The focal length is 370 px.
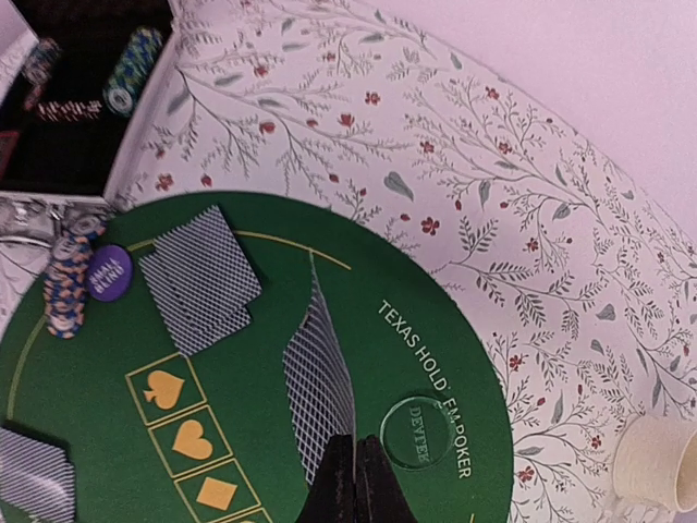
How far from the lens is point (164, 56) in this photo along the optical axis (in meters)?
0.295

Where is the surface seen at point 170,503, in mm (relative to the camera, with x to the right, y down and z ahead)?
(-139, 189, 221)

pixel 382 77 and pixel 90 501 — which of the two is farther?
pixel 382 77

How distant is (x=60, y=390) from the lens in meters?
0.229

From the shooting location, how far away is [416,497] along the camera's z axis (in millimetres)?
250

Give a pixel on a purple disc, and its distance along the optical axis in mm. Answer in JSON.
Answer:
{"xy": [109, 270], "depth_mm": 258}

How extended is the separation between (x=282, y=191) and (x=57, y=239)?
0.203 m

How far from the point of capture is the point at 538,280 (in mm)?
317

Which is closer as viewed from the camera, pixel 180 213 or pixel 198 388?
pixel 198 388

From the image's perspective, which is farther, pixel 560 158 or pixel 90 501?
pixel 560 158

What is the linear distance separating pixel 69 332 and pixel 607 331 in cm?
50.1

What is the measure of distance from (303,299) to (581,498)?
0.336m

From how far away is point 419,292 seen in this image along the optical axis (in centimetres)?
29.5

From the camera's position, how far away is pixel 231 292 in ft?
0.885

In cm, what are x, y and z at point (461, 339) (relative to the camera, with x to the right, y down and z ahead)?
(9.0, 6.5, 29.0)

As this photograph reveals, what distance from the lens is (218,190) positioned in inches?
11.62

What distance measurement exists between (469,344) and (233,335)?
188 mm

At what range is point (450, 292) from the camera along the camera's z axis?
30.1cm
